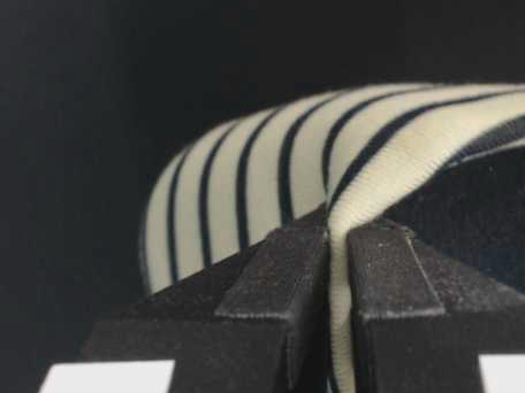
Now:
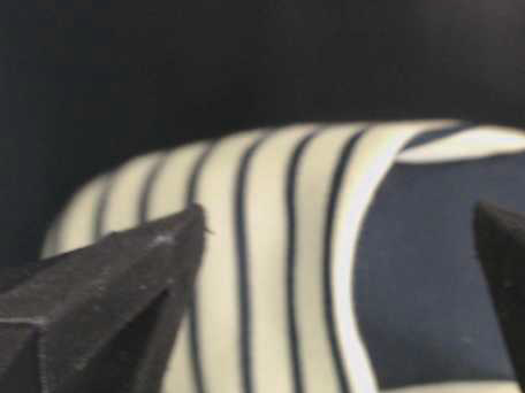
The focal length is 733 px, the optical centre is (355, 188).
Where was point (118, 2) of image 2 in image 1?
[231, 53]
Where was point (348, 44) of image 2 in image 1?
[478, 73]
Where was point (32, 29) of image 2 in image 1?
[147, 88]
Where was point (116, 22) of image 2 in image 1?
[232, 73]
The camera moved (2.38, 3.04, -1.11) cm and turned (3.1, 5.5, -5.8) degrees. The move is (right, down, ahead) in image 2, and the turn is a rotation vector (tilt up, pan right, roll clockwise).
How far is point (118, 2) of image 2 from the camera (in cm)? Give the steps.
In image 1: (231, 53)
Lens distortion: small
Without the rotation = (231, 53) rotated by (-3.1, -5.5, 5.8) degrees = (171, 76)
Parallax in y = 76 − 2 = 74 px
Pixels from centre = 76 − 188 = -112 px
Depth = (focal length × move down − pixels from centre × move ahead) ÷ parallax = (733 × 3.04 − (-112) × (-1.11)) ÷ 74 = (2228.32 − 124.32) ÷ 74 = 2104 ÷ 74 = 28.4 cm
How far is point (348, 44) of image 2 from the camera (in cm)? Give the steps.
In image 1: (478, 73)
Lens distortion: small
Without the rotation = (478, 73) rotated by (-3.1, -5.5, 5.8) degrees = (415, 124)
Parallax in y = 124 − 44 = 80 px
Pixels from centre = 124 − 188 = -64 px
Depth = (focal length × move down − pixels from centre × move ahead) ÷ parallax = (733 × 3.04 − (-64) × (-1.11)) ÷ 80 = (2228.32 − 71.04) ÷ 80 = 2157.28 ÷ 80 = 27.0 cm
